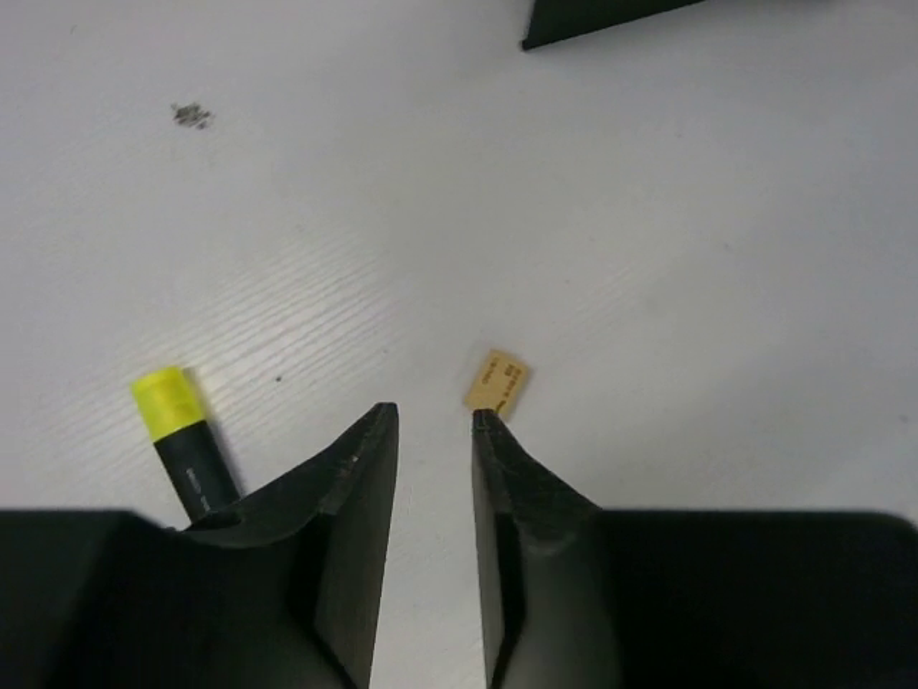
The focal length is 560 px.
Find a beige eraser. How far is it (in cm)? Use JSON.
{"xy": [502, 376], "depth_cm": 28.3}
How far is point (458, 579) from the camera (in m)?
0.284
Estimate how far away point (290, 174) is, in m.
0.302
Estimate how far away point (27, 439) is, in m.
0.287
